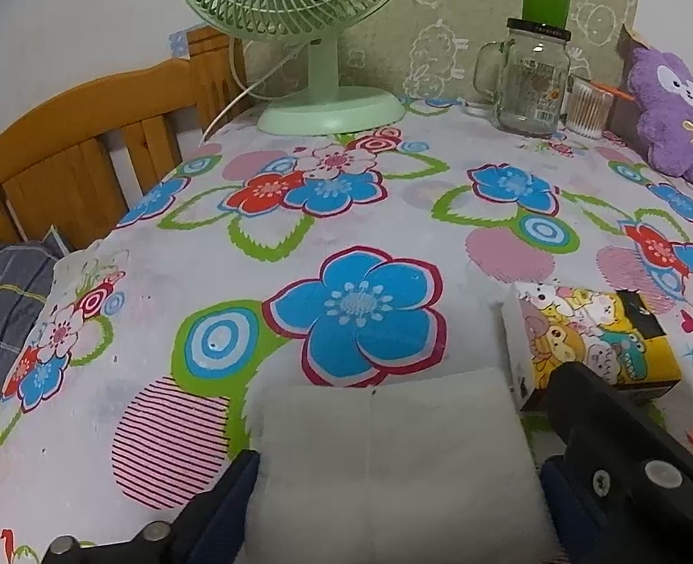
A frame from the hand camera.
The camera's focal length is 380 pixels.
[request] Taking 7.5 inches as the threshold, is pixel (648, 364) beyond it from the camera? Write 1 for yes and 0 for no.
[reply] 0
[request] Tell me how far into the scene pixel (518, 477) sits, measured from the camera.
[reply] about 3.4 inches
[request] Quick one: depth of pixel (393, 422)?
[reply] about 4.2 inches
